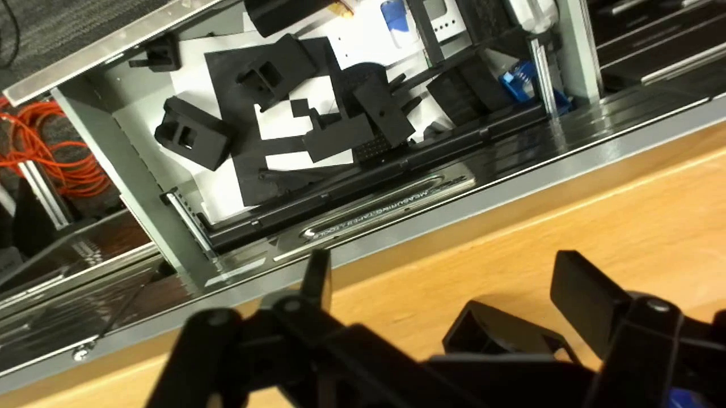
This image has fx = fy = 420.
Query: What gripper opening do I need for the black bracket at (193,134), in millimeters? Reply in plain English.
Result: For the black bracket at (193,134), the width is 55 millimeters.
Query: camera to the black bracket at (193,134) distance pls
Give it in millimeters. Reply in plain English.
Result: The estimated depth of the black bracket at (193,134) from the camera is 462 millimeters.
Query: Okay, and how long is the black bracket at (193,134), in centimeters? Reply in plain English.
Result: The estimate for the length of the black bracket at (193,134) is 8.4 centimeters.
